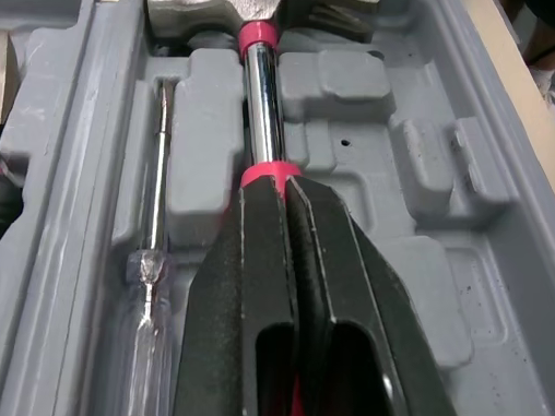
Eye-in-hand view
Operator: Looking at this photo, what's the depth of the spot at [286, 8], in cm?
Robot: 14.7 cm
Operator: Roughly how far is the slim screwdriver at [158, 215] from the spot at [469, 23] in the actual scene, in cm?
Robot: 12.3 cm
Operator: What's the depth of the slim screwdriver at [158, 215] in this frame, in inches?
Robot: 4.3 in
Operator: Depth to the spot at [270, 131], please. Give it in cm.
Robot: 11.9 cm
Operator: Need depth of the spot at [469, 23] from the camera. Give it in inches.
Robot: 5.8 in
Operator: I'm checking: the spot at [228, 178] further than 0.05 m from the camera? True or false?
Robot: True
